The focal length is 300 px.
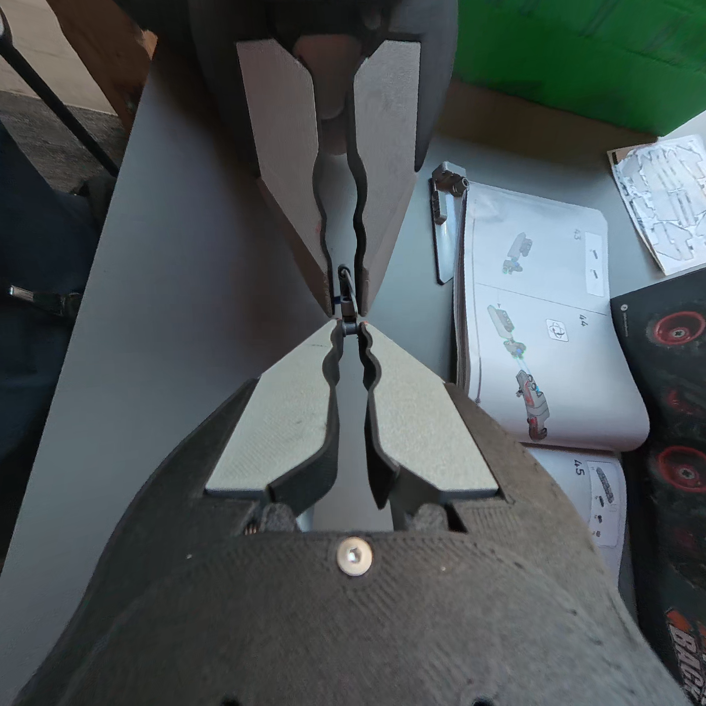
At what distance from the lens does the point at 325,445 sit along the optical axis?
7.4 cm

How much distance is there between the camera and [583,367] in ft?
0.657

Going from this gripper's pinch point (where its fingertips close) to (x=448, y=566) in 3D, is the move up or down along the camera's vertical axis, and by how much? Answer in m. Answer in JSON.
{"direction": "down", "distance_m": 0.049}

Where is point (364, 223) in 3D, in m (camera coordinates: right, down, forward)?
(0.005, -0.054, 0.123)

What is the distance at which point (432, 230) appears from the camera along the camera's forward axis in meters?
0.221

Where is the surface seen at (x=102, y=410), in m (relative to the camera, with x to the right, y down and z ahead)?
(-0.144, 0.033, 0.170)

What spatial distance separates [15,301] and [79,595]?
0.204m

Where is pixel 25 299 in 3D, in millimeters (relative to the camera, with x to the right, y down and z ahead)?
(-242, -40, 219)

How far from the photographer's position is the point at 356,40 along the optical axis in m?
0.117

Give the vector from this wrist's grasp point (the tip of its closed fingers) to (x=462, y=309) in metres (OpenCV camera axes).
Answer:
(0.077, -0.017, 0.054)

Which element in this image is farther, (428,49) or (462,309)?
(462,309)

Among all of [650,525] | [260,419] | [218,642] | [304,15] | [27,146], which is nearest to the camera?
[218,642]

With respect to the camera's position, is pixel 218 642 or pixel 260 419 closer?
pixel 218 642

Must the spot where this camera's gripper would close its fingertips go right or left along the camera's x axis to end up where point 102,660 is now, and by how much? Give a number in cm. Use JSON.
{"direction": "left", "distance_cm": 3.3}

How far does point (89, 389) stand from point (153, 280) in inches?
2.88

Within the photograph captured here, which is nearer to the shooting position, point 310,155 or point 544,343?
point 310,155

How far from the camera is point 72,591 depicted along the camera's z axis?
15.5 centimetres

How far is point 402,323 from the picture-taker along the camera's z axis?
0.206 meters

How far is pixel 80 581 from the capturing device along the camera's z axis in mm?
156

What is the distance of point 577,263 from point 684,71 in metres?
0.149

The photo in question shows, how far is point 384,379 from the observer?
0.097m

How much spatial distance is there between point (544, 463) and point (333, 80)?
24.6cm

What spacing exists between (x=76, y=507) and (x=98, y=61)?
1087mm

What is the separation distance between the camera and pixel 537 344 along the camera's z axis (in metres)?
0.200

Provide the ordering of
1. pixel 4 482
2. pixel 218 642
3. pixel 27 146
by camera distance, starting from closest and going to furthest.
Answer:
pixel 218 642
pixel 4 482
pixel 27 146

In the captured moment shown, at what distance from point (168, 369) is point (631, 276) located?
352 millimetres

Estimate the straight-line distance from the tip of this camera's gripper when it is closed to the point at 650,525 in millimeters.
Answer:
237
